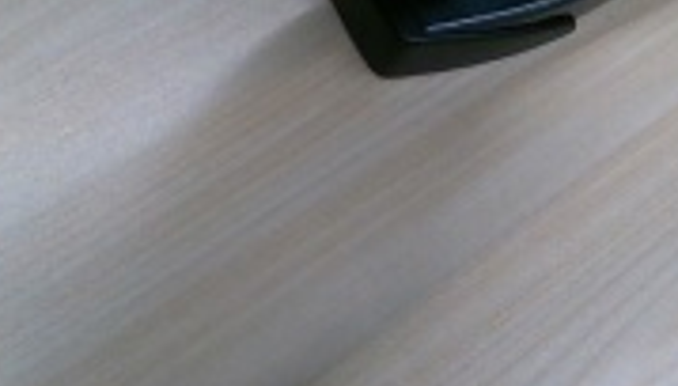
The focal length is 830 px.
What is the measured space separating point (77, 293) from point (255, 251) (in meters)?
0.036

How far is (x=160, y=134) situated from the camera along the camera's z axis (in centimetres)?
17.2

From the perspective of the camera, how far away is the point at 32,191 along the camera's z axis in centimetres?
16.2

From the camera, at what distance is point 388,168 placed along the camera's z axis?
0.179m

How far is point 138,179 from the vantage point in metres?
0.168

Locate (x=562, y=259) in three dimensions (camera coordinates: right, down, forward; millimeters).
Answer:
(49, 15, 180)

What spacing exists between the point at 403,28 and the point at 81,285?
0.275ft

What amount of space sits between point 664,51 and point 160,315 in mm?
137

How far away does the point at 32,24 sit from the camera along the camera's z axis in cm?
17.6

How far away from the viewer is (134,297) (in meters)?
0.158

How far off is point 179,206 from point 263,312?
0.090 ft

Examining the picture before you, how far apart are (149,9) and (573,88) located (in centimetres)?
9.8

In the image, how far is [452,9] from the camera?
17.9 cm

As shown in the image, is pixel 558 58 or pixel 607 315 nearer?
pixel 607 315

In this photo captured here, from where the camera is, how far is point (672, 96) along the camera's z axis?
20.2 centimetres

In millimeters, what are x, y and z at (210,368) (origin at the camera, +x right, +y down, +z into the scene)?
(-25, 34, 156)

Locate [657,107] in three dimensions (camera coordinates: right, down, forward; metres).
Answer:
(0.076, -0.020, 0.199)

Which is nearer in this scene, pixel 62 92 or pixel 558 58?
pixel 62 92

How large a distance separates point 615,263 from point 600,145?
2.8cm

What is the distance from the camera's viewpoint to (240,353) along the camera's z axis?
0.158 meters

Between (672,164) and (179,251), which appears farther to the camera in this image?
(672,164)
